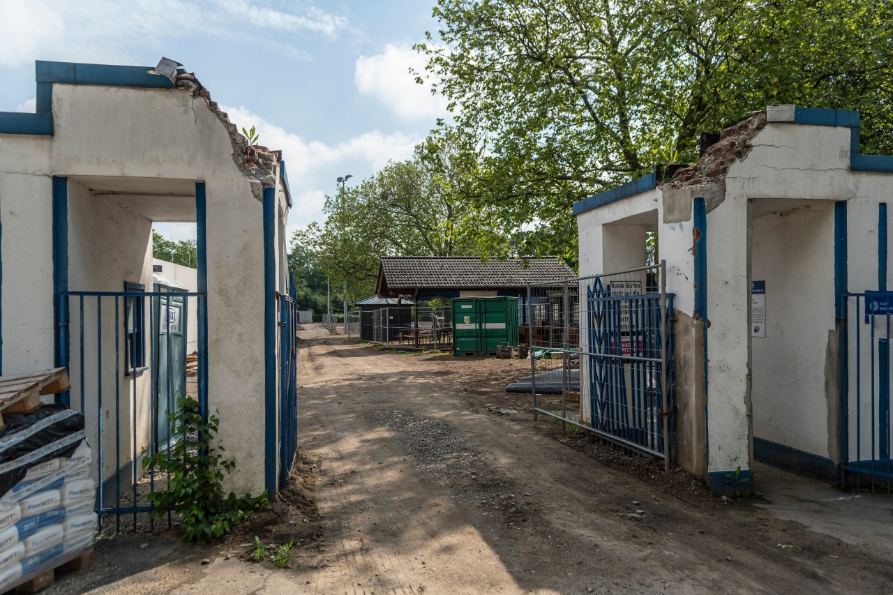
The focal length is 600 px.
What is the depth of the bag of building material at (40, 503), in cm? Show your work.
Edge pixels: (20, 507), (60, 497)
Actual span ≈ 27.1 cm
Apparent span = sqrt((60 - 20)^2 + (507 - 497)^2) = 41 px
Distance = focal length * actual span / apparent span = 600 * 27.1 / 41 = 396.6 cm
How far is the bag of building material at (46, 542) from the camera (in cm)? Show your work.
Edge pixels: (25, 547), (63, 530)
Actual span ≈ 27.3 cm
Apparent span = sqrt((63 - 25)^2 + (547 - 530)^2) = 42 px
Distance = focal length * actual span / apparent span = 600 * 27.3 / 42 = 390.0 cm
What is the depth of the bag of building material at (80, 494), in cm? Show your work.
Edge pixels: (61, 497), (95, 486)
Actual span ≈ 25.5 cm
Apparent span = sqrt((95 - 61)^2 + (497 - 486)^2) = 36 px
Distance = focal length * actual span / apparent span = 600 * 25.5 / 36 = 425.0 cm
